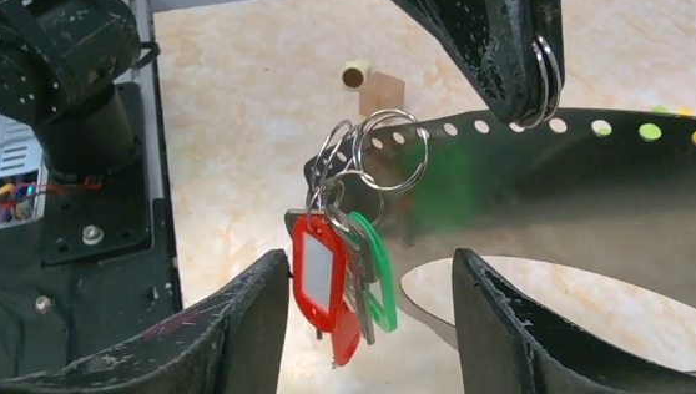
Prompt: Depth reading at point (566, 345)? A rough figure will do. Spell it out.
Response: eighty-two millimetres

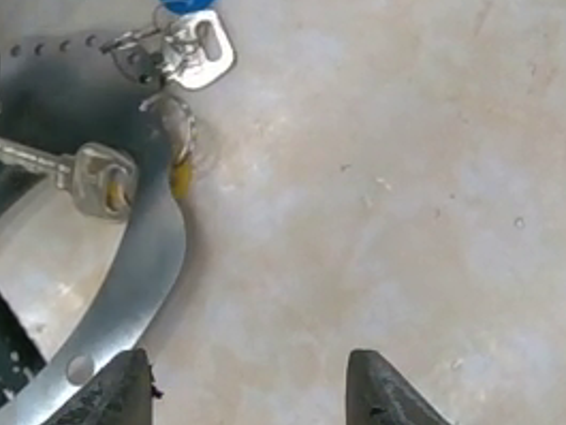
Prompt: Depth reading at point (107, 105)? A rough figure will do. Spell it out.
Response: two hundred ninety-five millimetres

